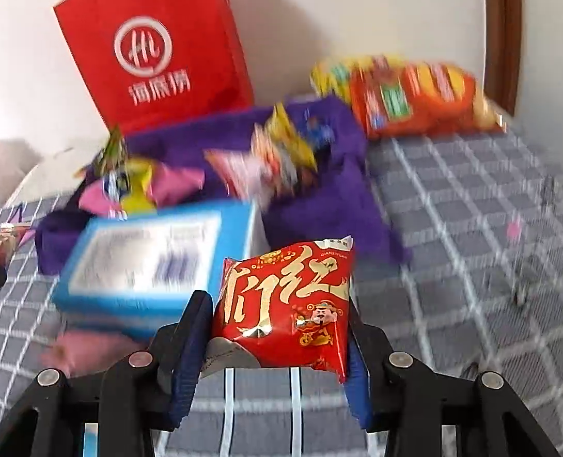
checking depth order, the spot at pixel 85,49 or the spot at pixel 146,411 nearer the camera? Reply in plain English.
The spot at pixel 146,411, I think.

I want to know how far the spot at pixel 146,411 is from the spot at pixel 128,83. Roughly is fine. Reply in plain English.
Looks like 438 mm.

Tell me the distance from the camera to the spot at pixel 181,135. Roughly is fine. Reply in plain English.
Roughly 400 mm.

